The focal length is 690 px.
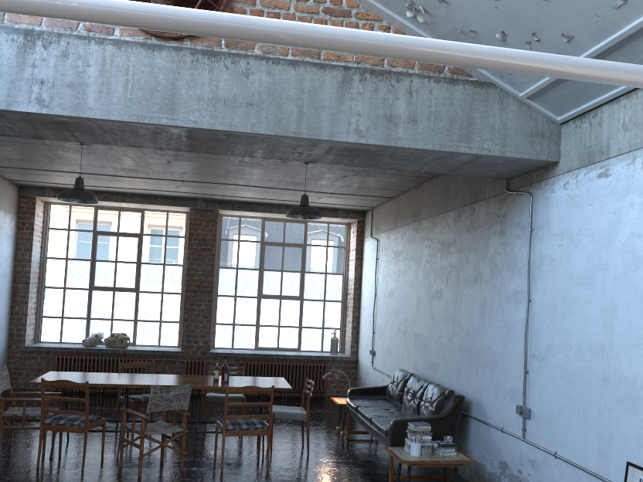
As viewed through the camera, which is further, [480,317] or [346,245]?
[346,245]

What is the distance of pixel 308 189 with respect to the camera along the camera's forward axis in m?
11.9

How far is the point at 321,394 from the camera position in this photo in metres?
14.1

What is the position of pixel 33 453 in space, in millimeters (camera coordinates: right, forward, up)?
(-3470, 8347, -2571)

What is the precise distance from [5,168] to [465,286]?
7.77m

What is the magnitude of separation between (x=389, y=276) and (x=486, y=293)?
439cm

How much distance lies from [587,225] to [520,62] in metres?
3.29

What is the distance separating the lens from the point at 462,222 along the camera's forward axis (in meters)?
8.66

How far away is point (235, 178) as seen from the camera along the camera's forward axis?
11.1m

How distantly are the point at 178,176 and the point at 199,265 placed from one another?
3044mm

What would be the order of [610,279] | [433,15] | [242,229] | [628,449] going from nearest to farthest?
[628,449] → [610,279] → [433,15] → [242,229]

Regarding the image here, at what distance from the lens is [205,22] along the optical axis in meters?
2.60

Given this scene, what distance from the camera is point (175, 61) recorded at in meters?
5.76

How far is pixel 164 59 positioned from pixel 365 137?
1.79 m

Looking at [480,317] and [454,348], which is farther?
[454,348]

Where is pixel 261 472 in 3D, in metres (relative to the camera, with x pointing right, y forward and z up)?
(-0.69, 7.91, -2.68)

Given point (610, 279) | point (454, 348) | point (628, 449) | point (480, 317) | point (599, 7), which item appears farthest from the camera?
point (454, 348)

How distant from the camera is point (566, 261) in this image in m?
6.00

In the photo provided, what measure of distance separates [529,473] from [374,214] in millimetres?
7754

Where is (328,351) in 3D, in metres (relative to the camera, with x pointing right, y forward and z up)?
(0.15, 14.94, -2.43)

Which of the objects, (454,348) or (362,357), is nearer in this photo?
(454,348)

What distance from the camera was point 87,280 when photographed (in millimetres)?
14299

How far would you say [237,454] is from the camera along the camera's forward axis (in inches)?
344
